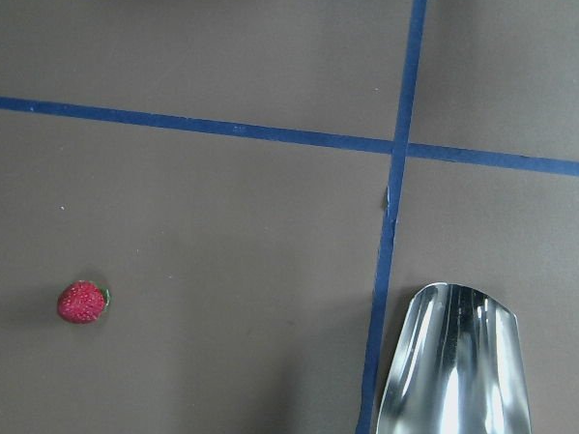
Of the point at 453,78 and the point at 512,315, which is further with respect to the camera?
the point at 453,78

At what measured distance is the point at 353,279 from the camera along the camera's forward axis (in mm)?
328

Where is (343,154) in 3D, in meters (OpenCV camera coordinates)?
(0.040, -0.047, 0.331)

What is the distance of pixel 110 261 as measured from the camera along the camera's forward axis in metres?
0.344

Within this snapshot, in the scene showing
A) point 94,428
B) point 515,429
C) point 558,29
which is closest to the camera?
point 515,429

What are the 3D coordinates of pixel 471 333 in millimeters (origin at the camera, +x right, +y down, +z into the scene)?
(124, 80, 305)

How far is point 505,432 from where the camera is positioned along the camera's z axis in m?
0.297

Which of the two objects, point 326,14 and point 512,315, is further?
point 326,14

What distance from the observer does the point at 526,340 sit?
31.9 cm

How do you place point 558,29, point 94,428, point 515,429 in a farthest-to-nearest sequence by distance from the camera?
point 94,428
point 558,29
point 515,429

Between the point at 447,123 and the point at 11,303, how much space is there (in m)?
0.361

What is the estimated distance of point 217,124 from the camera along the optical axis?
339 millimetres

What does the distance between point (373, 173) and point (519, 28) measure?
0.147 metres

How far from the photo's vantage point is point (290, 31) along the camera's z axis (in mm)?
336

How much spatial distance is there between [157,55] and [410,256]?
0.245 metres

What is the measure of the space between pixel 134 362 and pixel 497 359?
26.2 centimetres

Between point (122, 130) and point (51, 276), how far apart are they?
127mm

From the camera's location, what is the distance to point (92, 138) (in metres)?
0.347

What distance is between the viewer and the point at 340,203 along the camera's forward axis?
33.0 centimetres

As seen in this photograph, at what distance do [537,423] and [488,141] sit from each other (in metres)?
0.205

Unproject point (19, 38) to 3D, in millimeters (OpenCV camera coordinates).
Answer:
(-215, -143, 354)

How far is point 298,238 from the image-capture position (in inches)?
13.08

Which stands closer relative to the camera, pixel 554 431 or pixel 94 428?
pixel 554 431
